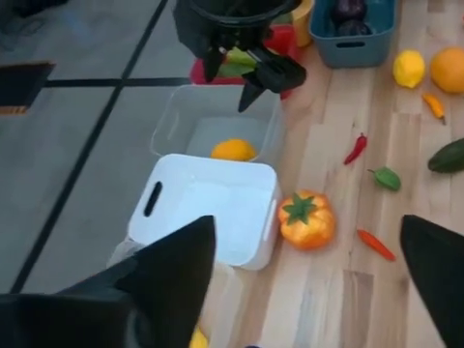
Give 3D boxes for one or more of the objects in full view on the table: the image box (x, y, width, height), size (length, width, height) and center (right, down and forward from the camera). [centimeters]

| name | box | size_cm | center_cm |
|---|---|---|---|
| orange pumpkin | [278, 189, 57, 61] | [7.1, 6.9, 6.4] | [10.4, 6.8, 41.6] |
| small green pepper | [368, 167, 33, 24] | [4.3, 2.4, 2.2] | [21.9, 0.9, 42.2] |

